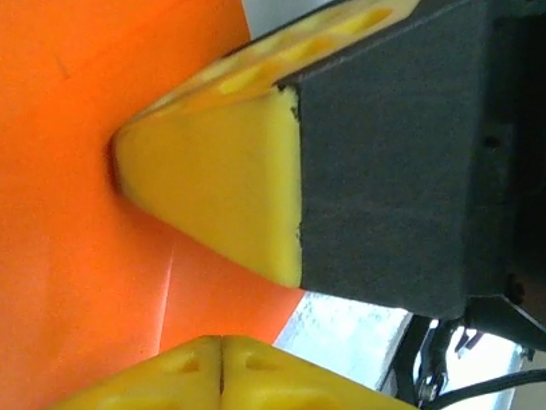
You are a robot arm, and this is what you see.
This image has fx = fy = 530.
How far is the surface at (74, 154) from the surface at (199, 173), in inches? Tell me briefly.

Close to 1.0 inches.

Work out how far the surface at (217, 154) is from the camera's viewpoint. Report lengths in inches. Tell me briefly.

Depth: 3.4 inches.

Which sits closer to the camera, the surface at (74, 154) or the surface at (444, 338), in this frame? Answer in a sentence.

The closer one is the surface at (74, 154).

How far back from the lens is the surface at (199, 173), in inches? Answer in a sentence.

The depth is 3.6 inches.

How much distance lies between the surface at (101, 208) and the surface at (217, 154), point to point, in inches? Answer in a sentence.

I'd say 1.2 inches.

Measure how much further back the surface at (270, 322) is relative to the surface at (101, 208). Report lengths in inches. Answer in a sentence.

The gap is 2.6 inches.

